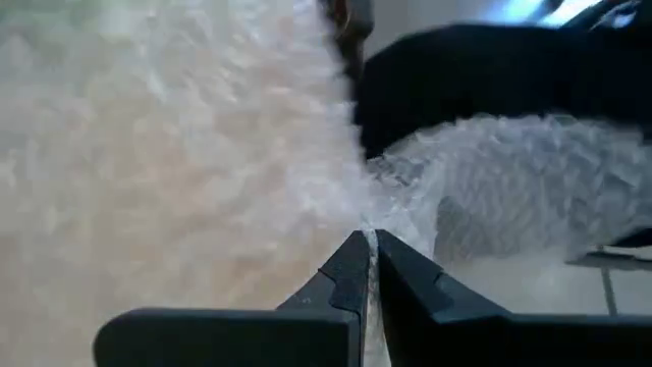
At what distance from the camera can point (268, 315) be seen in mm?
36

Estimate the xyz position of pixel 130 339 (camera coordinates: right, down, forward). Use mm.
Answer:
(-23, 18, 38)

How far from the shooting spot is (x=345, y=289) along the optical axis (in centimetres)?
6.5

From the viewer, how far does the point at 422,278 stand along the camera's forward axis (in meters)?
0.069

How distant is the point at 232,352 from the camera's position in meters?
0.038

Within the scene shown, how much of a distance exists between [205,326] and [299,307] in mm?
24

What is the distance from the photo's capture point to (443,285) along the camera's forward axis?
66mm

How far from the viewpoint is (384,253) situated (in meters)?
0.084

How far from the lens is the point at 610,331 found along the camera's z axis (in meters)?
0.034

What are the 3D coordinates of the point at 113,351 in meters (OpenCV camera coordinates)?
(-0.026, 0.020, 0.039)

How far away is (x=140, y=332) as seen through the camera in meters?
0.038

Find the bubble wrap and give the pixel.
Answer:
(379, 208)
